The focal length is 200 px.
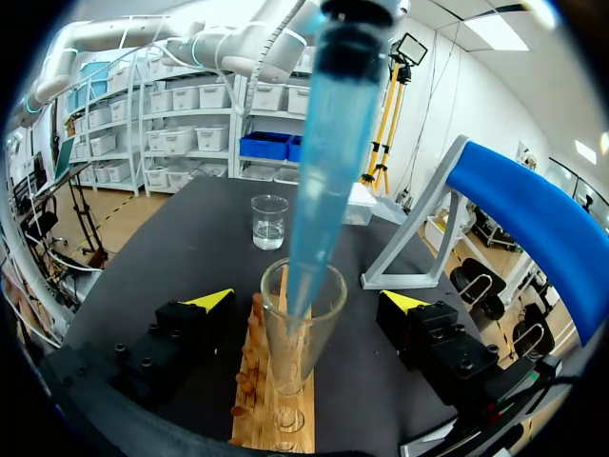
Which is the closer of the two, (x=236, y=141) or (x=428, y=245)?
(x=236, y=141)

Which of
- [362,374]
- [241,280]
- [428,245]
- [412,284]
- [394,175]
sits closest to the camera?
[362,374]

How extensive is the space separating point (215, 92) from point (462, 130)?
9.864ft

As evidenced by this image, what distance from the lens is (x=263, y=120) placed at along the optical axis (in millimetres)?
1965

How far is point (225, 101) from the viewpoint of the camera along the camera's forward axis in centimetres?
146.1

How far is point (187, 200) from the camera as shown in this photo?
0.463 meters

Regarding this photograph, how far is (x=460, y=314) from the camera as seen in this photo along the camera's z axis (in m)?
0.268

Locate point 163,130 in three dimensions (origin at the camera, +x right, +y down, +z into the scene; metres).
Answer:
(-1.433, -0.904, 1.440)

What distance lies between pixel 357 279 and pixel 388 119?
2147mm

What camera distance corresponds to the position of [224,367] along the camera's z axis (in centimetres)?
17.1

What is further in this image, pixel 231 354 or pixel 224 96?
pixel 224 96

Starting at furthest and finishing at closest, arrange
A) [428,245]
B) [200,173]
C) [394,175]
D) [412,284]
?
[394,175] → [428,245] → [200,173] → [412,284]

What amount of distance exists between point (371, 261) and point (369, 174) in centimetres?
143.0

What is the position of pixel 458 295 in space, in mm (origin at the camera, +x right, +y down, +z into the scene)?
(309, 151, 309)

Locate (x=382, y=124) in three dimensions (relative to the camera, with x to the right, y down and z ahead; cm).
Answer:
(58.7, -78.7, 139.4)

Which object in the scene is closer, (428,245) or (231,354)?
(231,354)

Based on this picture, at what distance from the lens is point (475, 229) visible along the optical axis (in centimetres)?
237.7

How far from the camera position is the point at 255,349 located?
183 mm

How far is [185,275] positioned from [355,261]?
0.305 meters

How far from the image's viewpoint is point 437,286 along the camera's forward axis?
0.333 metres

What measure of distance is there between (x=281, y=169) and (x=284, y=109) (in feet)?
2.229

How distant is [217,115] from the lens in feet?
5.989

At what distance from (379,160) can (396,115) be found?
21.28 inches
